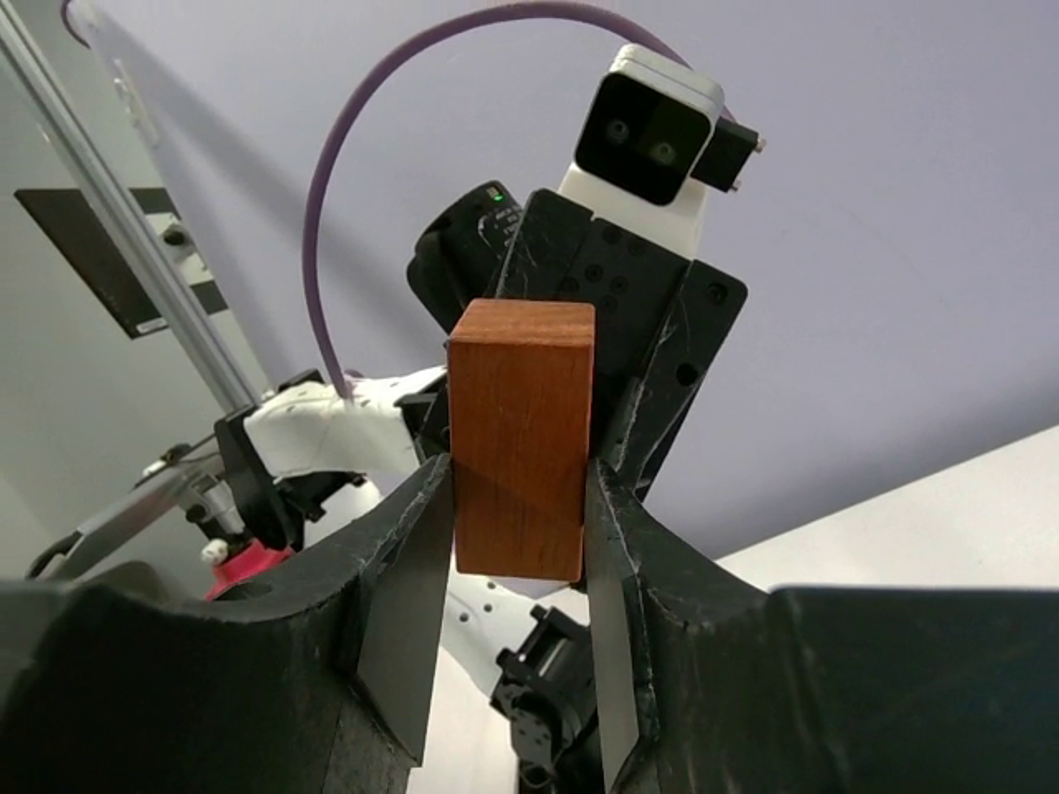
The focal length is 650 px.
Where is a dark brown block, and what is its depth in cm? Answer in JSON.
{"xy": [520, 354], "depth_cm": 13.3}
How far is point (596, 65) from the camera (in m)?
0.65
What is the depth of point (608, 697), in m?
0.09
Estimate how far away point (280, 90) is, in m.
0.73
